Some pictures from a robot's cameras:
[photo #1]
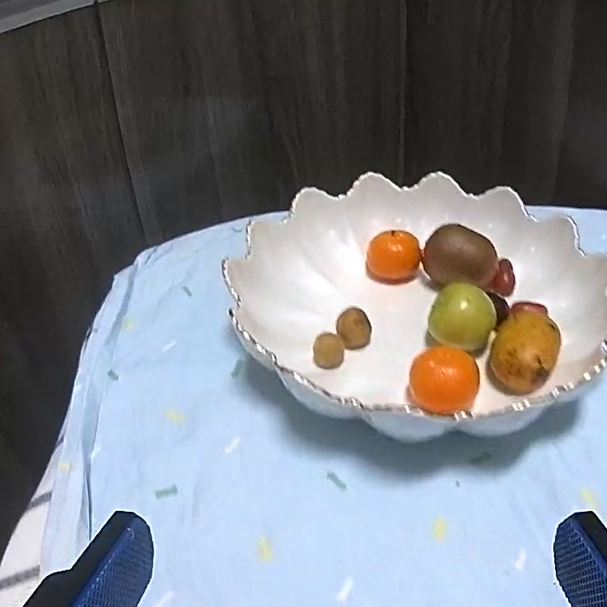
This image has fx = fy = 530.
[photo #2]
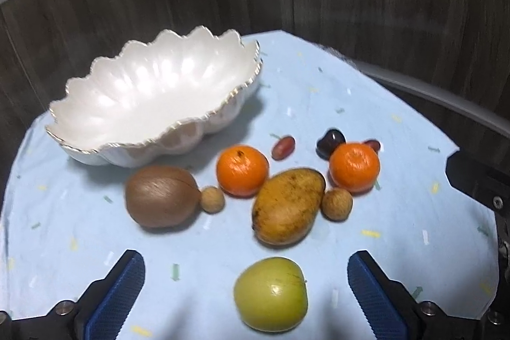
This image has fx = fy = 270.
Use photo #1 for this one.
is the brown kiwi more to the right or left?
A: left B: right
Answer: B: right
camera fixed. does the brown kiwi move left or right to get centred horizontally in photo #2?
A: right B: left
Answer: A: right
